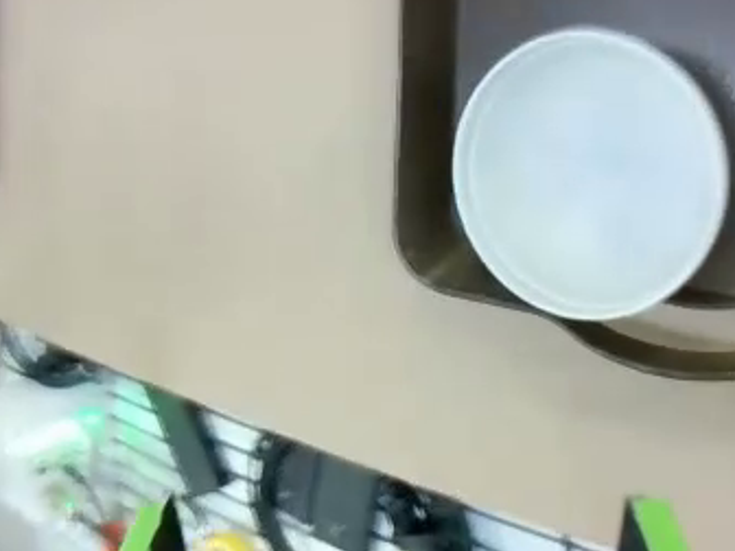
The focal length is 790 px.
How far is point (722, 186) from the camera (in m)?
0.27
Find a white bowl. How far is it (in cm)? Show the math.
Location: (591, 169)
Opposite edges: (590, 29), (590, 320)
Size in the image = 320 − 29 = 291 px
True size ≈ 11.4 cm
Distance from the camera = focal length × true size / size in the image = 790 × 11.4 / 291 = 30.9 cm
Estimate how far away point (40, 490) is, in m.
0.88
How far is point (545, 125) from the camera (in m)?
0.34
